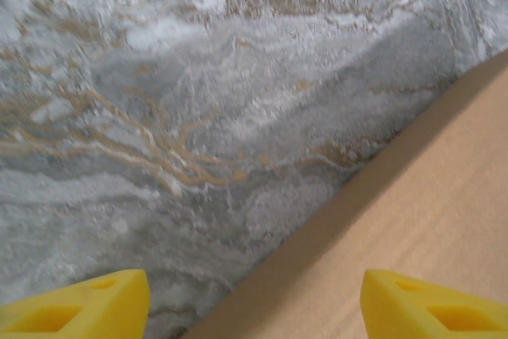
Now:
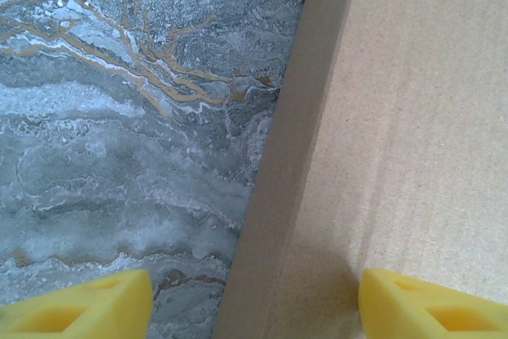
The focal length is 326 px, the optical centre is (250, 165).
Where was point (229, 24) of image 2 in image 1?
[231, 115]
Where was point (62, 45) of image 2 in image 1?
[96, 144]
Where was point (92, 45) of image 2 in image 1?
[119, 142]
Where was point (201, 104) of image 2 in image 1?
[207, 185]
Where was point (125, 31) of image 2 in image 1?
[145, 129]
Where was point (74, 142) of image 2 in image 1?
[102, 221]
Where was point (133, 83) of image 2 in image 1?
[150, 171]
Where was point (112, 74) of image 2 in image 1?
[134, 165]
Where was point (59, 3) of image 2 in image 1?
[96, 112]
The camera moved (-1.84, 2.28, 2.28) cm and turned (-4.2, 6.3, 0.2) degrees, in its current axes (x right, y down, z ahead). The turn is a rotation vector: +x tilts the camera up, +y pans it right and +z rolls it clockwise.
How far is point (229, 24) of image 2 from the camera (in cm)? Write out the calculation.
In image 1: (231, 115)
Lens distortion: small
Corrected for the turn = (231, 115) rotated by (4.2, -6.3, -0.2) degrees = (194, 90)
Parallax in y = 90 - 24 = 66 px
Pixels from centre = 90 - 165 = -75 px
Depth = (focal length × move down - pixels from centre × move ahead) / parallax = (326 × 2.28 - (-75) × 2.28) / 66 = (743.28 - (-171)) / 66 = 914.28 / 66 = 13.9 cm
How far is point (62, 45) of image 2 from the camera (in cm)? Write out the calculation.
In image 1: (96, 144)
Lens distortion: small
Corrected for the turn = (96, 144) rotated by (4.2, -6.3, -0.2) degrees = (48, 118)
Parallax in y = 118 - 45 = 73 px
Pixels from centre = 118 - 165 = -47 px
Depth = (focal length × move down - pixels from centre × move ahead) / parallax = (326 × 2.28 - (-47) × 2.28) / 73 = (743.28 - (-107.16)) / 73 = 850.44 / 73 = 11.6 cm
